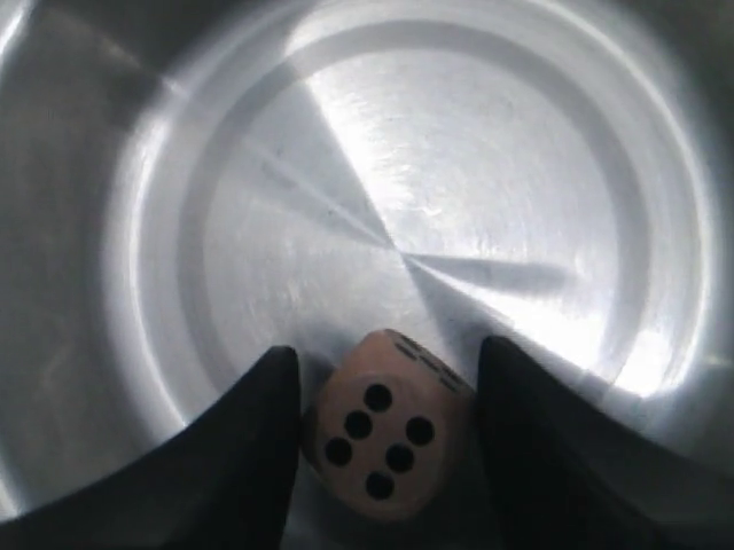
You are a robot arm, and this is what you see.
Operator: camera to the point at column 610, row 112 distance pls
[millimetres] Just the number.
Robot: 133
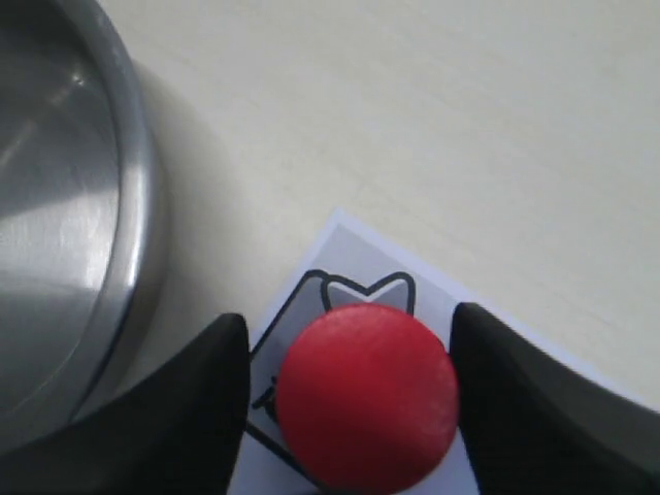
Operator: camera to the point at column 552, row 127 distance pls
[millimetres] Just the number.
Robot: 159
